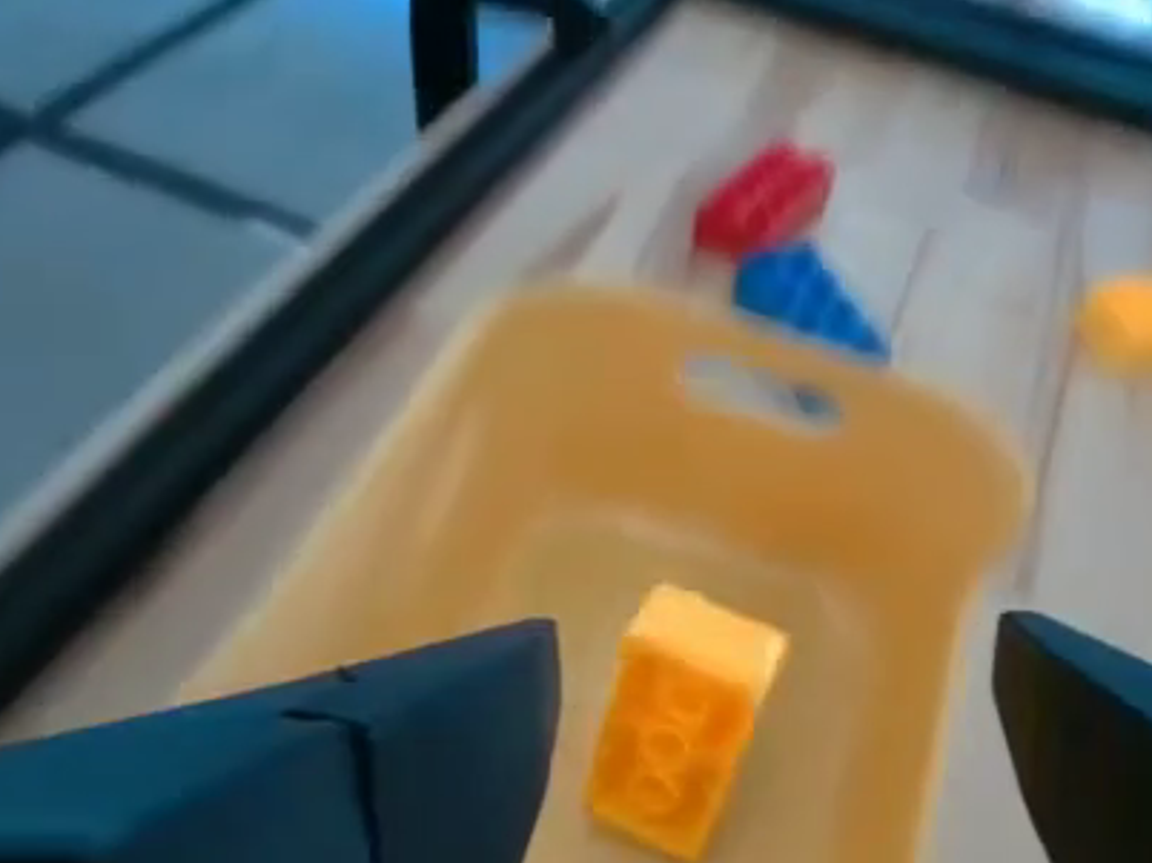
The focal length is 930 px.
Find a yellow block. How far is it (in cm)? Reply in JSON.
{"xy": [686, 721], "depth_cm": 20.8}
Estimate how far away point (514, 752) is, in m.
0.088
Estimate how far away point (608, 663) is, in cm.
25.8
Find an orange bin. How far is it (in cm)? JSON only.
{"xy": [918, 463], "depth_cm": 23.7}
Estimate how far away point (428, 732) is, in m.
0.074
